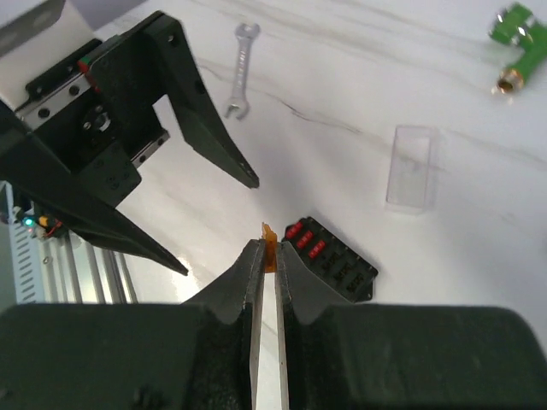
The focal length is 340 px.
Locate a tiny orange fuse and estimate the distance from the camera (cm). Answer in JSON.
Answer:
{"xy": [269, 243], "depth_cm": 14.1}

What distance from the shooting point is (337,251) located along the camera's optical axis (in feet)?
1.07

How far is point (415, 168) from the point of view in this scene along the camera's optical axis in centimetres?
36.7

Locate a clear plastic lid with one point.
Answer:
(412, 166)

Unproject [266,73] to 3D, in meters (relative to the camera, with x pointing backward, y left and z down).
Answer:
(-0.473, 0.014, -0.190)

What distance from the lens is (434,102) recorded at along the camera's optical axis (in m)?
0.39

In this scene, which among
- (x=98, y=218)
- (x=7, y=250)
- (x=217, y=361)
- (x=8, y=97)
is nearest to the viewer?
(x=217, y=361)

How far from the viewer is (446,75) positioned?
15.67 inches

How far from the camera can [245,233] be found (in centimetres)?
39.0

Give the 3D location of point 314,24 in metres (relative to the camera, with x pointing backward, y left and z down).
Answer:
(-0.485, -0.055, -0.266)

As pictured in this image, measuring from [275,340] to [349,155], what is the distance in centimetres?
21.9

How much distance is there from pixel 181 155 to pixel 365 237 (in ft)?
0.87

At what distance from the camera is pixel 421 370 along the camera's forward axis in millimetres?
30

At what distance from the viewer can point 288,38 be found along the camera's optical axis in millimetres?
488

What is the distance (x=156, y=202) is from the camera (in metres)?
0.44

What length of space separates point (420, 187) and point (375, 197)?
4.8 cm

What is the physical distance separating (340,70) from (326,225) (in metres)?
0.22

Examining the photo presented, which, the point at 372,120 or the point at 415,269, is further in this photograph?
the point at 372,120

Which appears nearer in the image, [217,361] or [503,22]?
[217,361]
